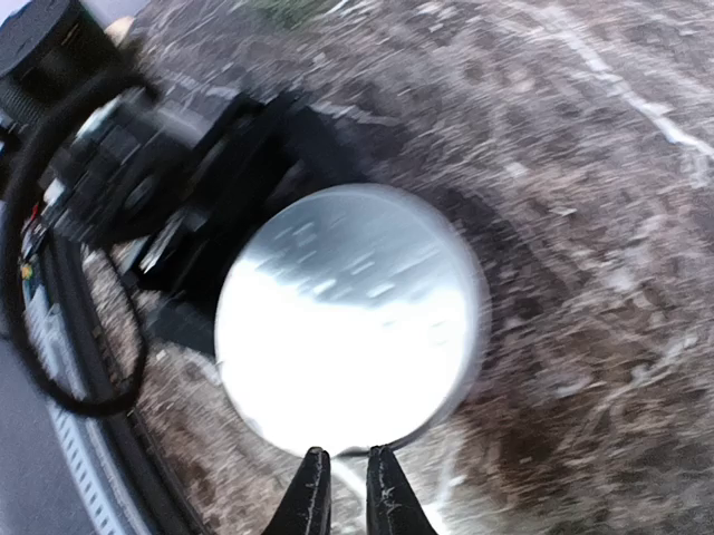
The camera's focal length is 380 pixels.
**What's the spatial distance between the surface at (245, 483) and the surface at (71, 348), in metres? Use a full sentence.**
Measured point to point, the surface at (245, 483) and the surface at (71, 348) are 0.217 m apart.

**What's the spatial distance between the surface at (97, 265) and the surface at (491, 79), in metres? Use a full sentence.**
Measured point to point, the surface at (97, 265) and the surface at (491, 79) are 0.328 m apart.

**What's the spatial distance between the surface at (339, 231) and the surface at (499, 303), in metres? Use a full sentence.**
Measured point to point, the surface at (339, 231) and the surface at (499, 303) are 0.082 m apart.

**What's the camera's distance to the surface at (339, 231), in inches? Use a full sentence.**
The surface at (339, 231) sits 4.4 in from the camera.

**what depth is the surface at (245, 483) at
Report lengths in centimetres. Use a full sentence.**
From the viewpoint of this photo, the surface at (245, 483) is 17.8 cm away.

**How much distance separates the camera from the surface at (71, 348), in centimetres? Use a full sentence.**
In camera coordinates, the surface at (71, 348) has a depth of 27.4 cm.

